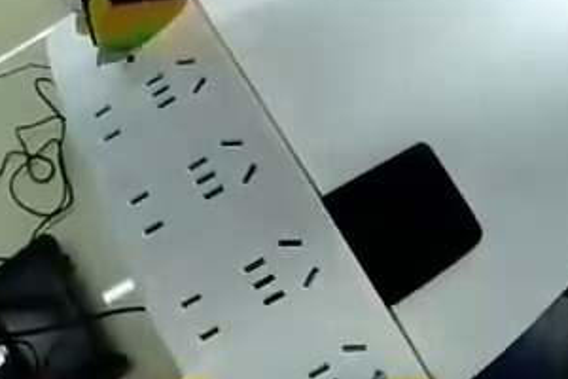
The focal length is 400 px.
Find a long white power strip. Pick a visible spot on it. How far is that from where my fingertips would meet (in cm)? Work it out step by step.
Where the fingertips would meet: pixel (282, 352), depth ≈ 12.4 cm
Long white power strip: pixel (226, 256), depth ≈ 13.3 cm
Forward = object depth - fingertip depth = 13.3 - 12.4 = 0.9 cm
Right of the fingertips ≈ -1.9 cm
Down from the fingertips ≈ -3.1 cm
Straight-line distance = √(forward² + right² + down²) = √(0.9² + (-1.9)² + (-3.1)²) = 3.7 cm
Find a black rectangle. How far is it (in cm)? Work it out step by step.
Pixel: (402, 218)
Edge pixels: (373, 167), (438, 273)
Size in pixels = √((438 - 373)² + (273 - 167)²) = 124 px
True size ≈ 5.0 cm
Depth = focal length × true size / size in pixels = 400 × 5.0 / 124 = 16.1 cm
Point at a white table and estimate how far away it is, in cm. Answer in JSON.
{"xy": [512, 29], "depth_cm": 19.4}
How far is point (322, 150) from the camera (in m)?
0.159
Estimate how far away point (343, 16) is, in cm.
18.1
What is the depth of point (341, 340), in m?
0.126
